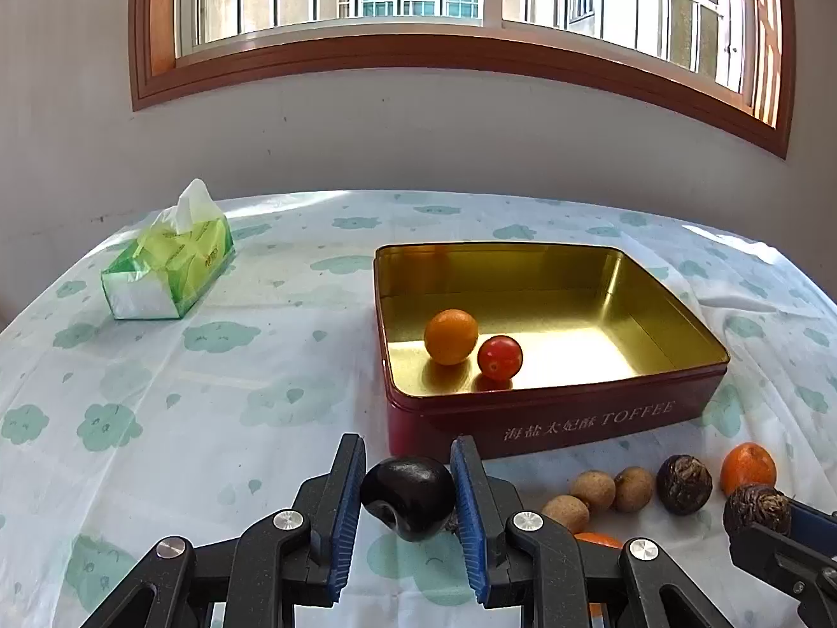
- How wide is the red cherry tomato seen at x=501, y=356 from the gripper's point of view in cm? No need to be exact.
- To fit around the red cherry tomato seen at x=501, y=356, the fingers should spread 3 centimeters.
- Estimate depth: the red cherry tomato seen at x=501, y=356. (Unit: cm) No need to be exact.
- Judging by eye, the red cherry tomato seen at x=501, y=356 is 25 centimeters from the camera.
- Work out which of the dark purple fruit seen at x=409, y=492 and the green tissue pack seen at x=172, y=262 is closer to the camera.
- In this photo, of the dark purple fruit seen at x=409, y=492 and the green tissue pack seen at x=172, y=262, the one closer to the camera is the dark purple fruit.
